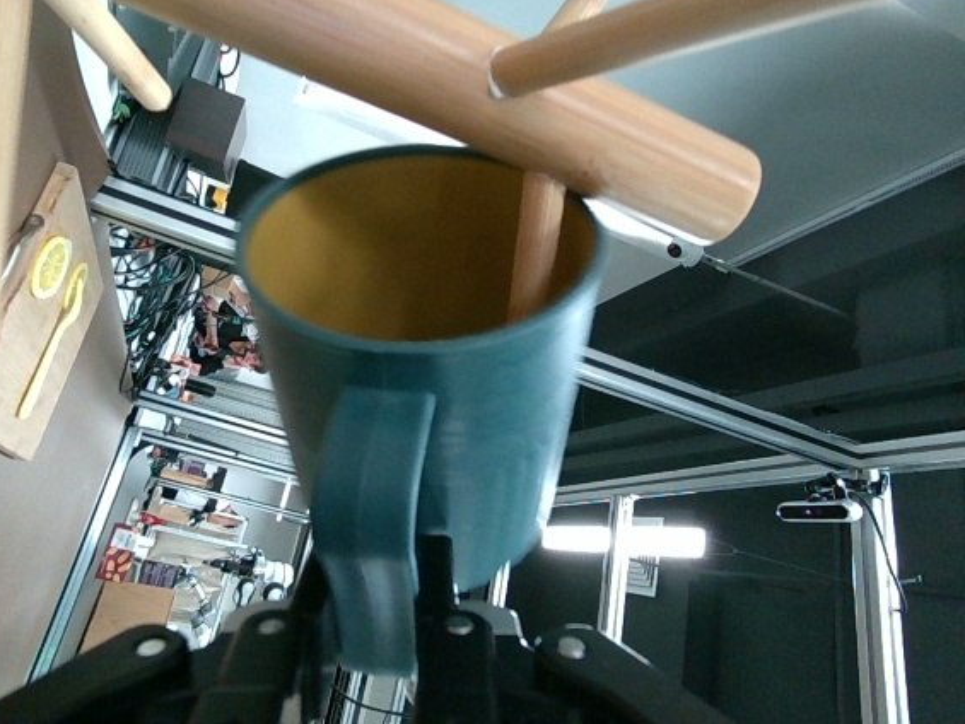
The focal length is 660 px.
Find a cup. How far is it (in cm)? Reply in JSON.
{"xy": [424, 407], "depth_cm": 11.4}
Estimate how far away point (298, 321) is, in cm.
11.6
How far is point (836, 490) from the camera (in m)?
1.00
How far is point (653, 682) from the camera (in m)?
0.10
